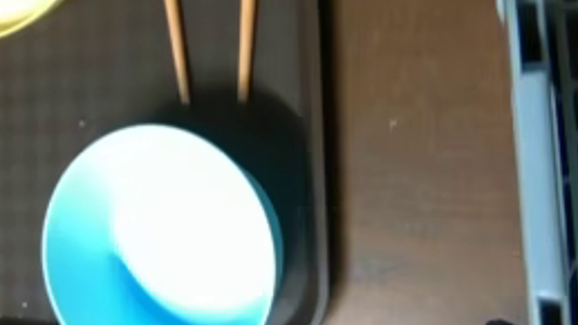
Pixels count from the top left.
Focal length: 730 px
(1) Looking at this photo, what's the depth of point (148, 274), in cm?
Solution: 37.4
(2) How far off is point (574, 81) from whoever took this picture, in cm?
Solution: 30.8
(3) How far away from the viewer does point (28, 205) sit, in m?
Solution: 0.402
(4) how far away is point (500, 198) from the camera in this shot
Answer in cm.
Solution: 32.7
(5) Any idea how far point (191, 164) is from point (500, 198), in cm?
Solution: 13.6
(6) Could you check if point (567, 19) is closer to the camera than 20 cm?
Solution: No
